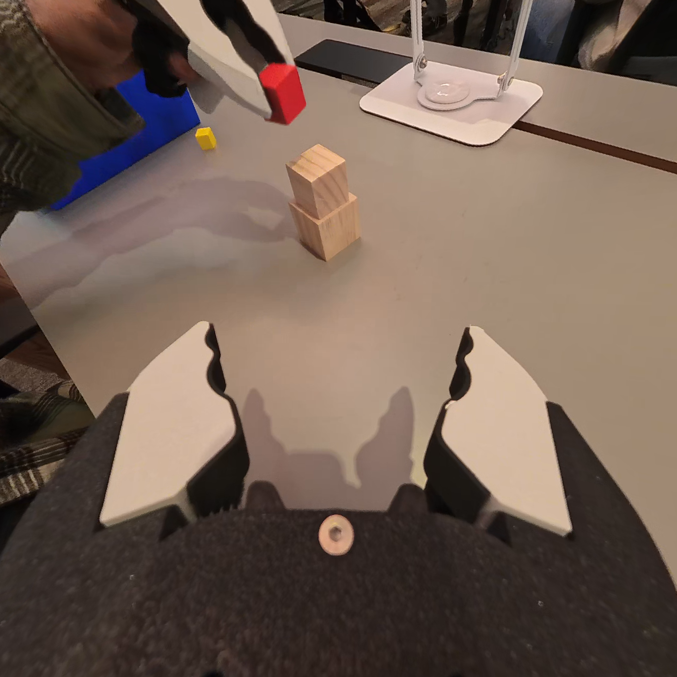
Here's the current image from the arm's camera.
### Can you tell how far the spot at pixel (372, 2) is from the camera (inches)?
104.9 inches

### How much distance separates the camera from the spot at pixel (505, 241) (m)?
0.295 metres

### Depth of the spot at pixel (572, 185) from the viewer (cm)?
31.7 centimetres

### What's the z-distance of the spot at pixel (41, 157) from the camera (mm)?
244 millimetres

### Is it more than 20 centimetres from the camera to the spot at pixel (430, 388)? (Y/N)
Y

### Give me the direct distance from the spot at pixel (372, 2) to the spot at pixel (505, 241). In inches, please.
152.3 inches

